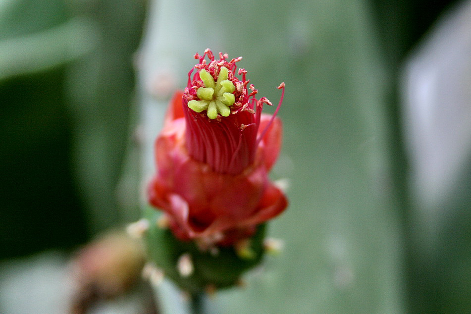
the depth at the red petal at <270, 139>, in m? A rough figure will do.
0.14
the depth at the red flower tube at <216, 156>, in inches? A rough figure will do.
5
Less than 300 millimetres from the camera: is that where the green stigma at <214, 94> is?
Yes.
